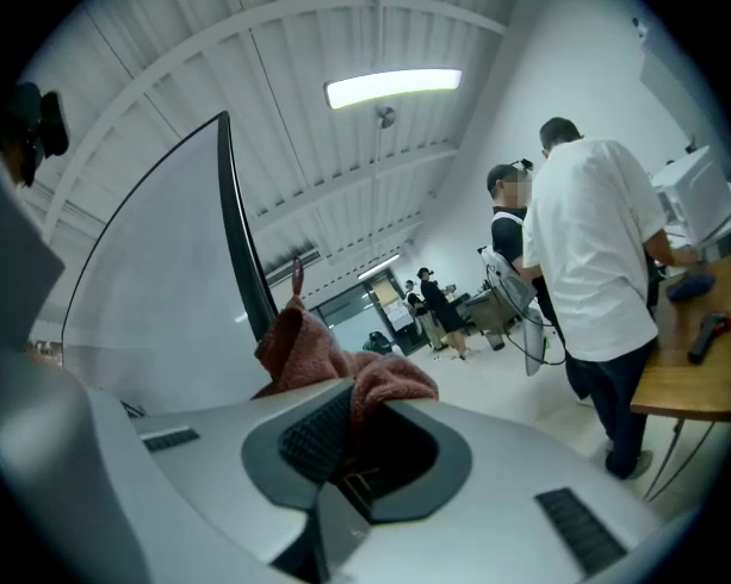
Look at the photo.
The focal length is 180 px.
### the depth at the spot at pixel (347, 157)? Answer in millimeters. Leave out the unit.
1711

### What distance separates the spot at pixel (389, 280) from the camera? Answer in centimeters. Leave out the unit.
495.6

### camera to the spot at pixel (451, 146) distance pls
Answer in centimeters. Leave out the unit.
203.1

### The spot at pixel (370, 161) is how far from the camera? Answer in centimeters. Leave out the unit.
190.5

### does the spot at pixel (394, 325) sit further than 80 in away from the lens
yes

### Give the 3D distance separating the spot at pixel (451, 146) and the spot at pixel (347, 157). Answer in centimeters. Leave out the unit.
158.8

